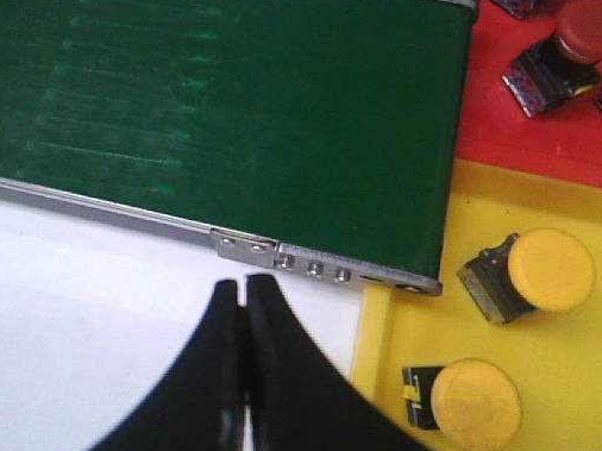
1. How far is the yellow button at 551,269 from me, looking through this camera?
269 millimetres
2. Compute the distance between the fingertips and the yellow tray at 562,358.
284 millimetres
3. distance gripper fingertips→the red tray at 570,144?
320 millimetres
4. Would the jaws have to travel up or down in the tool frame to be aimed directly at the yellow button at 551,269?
down
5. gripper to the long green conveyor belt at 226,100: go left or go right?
left
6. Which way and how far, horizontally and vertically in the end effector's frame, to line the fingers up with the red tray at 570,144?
198 millimetres right; 45 millimetres down
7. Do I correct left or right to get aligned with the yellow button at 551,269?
right
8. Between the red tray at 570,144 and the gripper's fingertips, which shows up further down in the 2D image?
the gripper's fingertips
